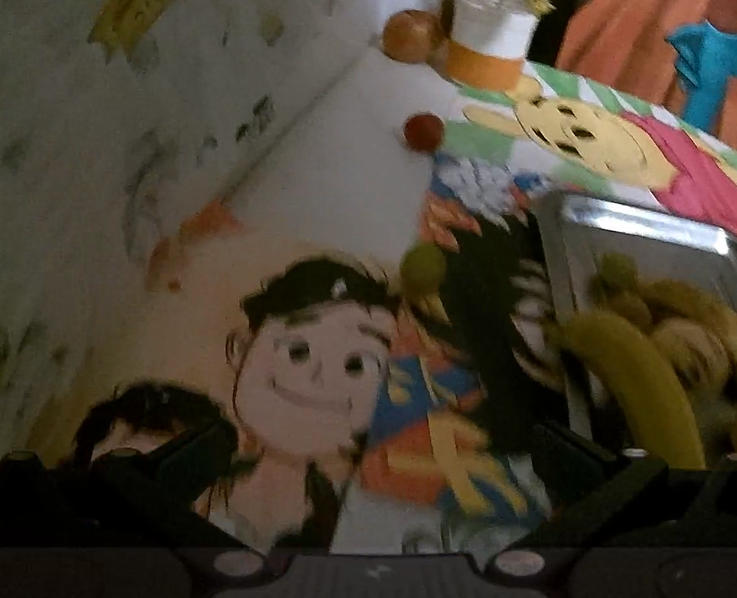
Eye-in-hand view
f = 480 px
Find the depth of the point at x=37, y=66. Approximately 3.9 inches.
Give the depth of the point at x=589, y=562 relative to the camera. About 2.1 inches from the camera.
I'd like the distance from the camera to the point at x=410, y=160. Depth: 13.9 inches.
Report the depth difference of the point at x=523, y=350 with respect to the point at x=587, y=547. The point at x=523, y=350 sits 7.4 inches further back.
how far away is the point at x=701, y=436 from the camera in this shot Roughly 8.5 inches.
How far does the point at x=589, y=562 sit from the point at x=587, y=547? roughly 0.3 inches
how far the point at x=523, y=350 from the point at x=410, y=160 That's roughly 7.0 inches.
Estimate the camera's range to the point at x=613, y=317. It's roughly 8.4 inches from the lens.
